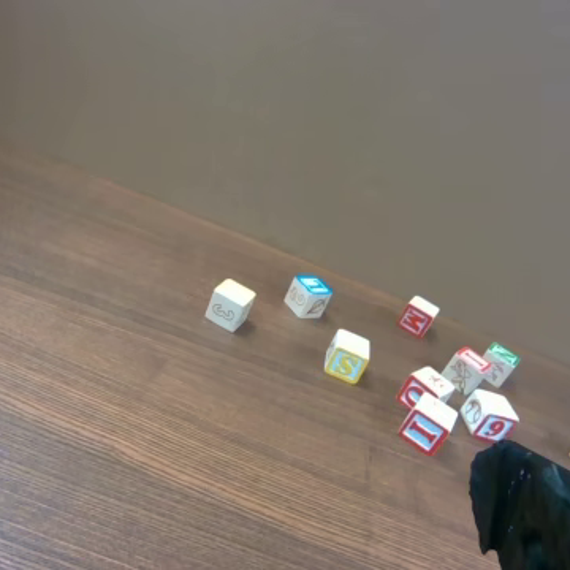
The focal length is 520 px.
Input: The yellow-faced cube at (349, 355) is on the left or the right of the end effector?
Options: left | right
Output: right
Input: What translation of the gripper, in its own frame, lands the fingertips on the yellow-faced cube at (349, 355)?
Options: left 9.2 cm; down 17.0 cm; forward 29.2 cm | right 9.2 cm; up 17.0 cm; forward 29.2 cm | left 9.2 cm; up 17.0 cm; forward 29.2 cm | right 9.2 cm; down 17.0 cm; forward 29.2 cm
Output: right 9.2 cm; down 17.0 cm; forward 29.2 cm
